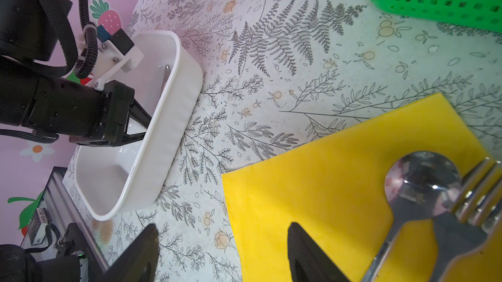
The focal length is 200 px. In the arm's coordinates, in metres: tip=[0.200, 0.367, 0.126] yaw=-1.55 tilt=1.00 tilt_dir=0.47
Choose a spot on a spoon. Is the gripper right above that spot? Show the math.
Spoon: at (422, 183)
Going straight down, the gripper lands at: (287, 223)
Offset right in the picture ≈ 0.096 m
Offset up in the picture ≈ 0.025 m
Picture right, in the arm's axes = (cos(yaw), sin(yaw)) = (cos(-1.55), sin(-1.55)) = (0.021, -1.000)
Picture up, in the arm's axes = (-sin(yaw), cos(yaw)) = (1.000, 0.021)
Move = offset right * picture right + offset up * picture up = 0.096 * (0.021, -1.000) + 0.025 * (1.000, 0.021) = (0.027, -0.095) m
Goal = tip + move = (0.200, 0.367) + (0.027, -0.095) = (0.227, 0.272) m
Distance to move = sqrt(0.027^2 + (-0.095)^2) = 0.099 m
Lined up (within 0.02 m)? 0.099 >= 0.02, so no
